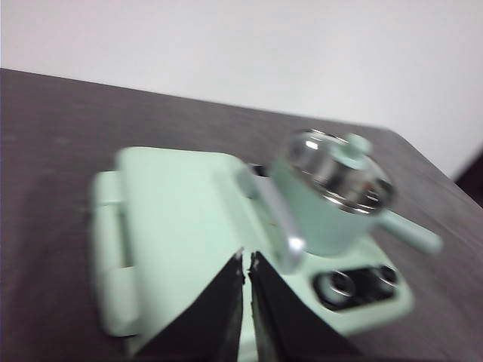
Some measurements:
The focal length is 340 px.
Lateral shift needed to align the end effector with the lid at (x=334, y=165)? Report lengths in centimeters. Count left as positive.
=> -10.7
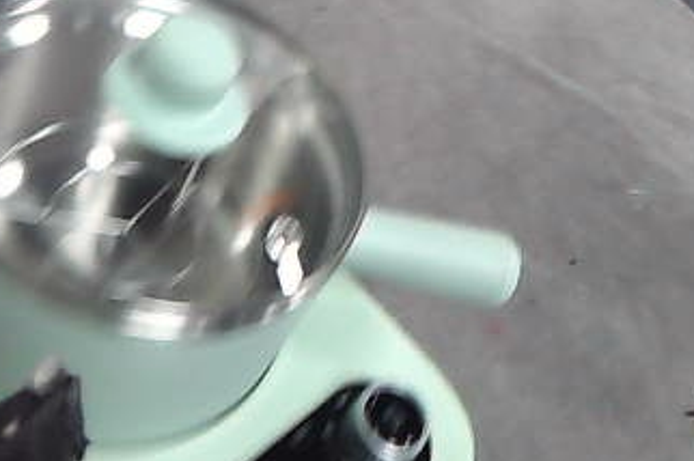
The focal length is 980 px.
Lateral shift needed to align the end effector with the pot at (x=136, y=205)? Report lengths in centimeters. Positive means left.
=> 8.9
